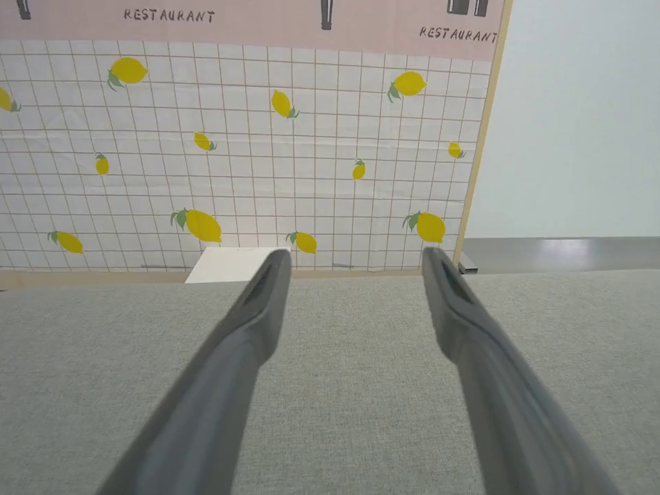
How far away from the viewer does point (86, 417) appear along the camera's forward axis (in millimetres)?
224

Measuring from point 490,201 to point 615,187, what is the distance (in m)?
0.44

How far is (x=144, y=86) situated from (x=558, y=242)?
51.92 inches

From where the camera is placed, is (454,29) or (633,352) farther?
(454,29)

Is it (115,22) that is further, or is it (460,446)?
(115,22)

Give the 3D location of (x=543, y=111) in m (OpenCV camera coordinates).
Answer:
(0.622, -0.397, 0.930)

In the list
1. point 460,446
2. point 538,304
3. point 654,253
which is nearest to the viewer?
point 460,446

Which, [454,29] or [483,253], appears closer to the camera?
[454,29]

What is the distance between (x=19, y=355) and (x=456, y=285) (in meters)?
0.35

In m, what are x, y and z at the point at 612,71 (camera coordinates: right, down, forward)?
(0.809, -0.506, 0.884)

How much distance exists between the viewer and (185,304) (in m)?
0.34

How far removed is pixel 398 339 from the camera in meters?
0.29

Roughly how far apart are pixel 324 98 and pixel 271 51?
14.1cm

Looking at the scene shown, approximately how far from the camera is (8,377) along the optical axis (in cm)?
25.3

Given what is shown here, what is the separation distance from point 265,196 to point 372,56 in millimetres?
397

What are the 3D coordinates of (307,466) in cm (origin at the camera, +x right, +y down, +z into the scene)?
(-1.3, 12.8, 19.8)

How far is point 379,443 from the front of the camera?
0.691 feet

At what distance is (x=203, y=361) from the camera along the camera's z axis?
2.82 inches

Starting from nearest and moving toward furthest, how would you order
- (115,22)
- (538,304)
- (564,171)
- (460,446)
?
(460,446) < (538,304) < (115,22) < (564,171)

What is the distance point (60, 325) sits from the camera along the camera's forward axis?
12.26 inches

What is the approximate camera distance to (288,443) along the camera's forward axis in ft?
0.69

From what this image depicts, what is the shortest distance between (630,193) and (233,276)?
4.272ft

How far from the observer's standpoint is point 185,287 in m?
0.38
